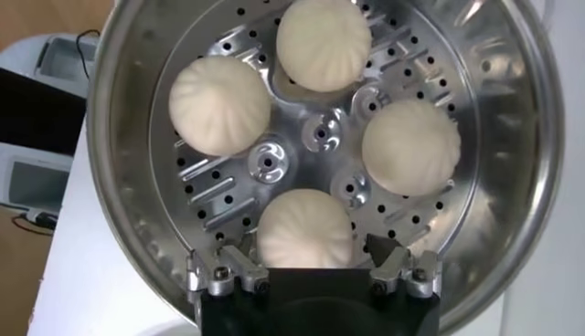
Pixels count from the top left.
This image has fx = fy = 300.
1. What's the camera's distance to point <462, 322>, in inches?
7.1 in
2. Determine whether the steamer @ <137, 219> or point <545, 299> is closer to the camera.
the steamer @ <137, 219>
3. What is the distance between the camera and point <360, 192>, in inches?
9.9 in
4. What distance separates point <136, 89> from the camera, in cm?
21.6 cm
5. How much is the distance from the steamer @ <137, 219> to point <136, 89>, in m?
0.095 m
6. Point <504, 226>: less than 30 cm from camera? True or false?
true
